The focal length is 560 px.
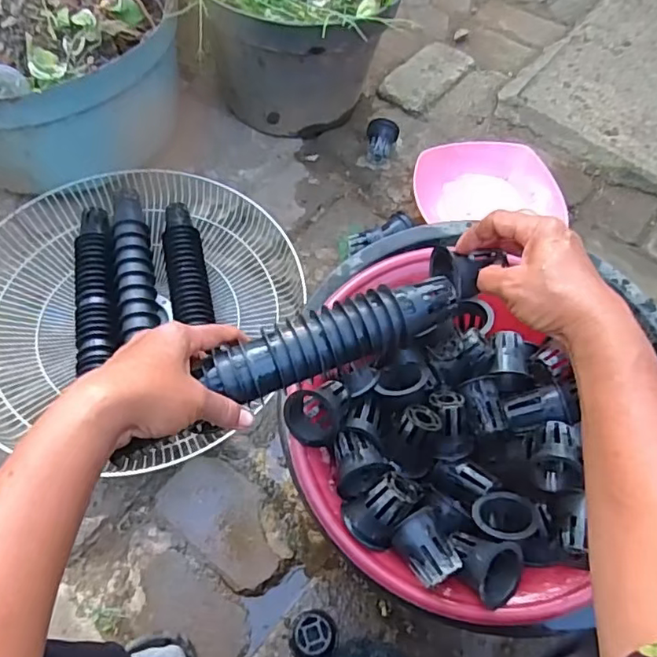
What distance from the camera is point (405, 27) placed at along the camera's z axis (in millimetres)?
1145

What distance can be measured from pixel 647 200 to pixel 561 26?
0.465 meters

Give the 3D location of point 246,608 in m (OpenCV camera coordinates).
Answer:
(-0.091, 0.312, 0.628)

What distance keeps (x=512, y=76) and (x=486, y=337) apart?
28.04 inches

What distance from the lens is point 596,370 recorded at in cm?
32.5

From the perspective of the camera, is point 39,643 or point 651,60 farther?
point 651,60

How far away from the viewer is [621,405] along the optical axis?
30.6 cm

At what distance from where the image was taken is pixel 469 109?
1.031 meters

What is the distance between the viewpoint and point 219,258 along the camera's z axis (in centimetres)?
82.9

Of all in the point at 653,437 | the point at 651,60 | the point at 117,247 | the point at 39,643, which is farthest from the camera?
the point at 651,60

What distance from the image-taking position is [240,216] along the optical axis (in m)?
0.850

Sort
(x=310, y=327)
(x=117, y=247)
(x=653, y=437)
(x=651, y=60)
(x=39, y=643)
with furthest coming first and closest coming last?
(x=651, y=60) → (x=117, y=247) → (x=310, y=327) → (x=653, y=437) → (x=39, y=643)

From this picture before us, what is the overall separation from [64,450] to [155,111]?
695 mm

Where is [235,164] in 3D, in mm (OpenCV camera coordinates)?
(-154, -270, 931)

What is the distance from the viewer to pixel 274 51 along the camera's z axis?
790 mm

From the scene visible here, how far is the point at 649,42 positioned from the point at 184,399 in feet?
4.075

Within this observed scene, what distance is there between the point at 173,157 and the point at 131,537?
0.581 metres

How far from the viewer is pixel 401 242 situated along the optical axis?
2.101 feet

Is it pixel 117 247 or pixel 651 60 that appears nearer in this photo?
pixel 117 247

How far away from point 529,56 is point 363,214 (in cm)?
55.3

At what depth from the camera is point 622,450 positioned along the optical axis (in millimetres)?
296

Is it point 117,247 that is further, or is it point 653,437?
point 117,247

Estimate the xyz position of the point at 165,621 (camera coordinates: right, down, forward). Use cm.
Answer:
(-17.8, 32.0, 61.7)
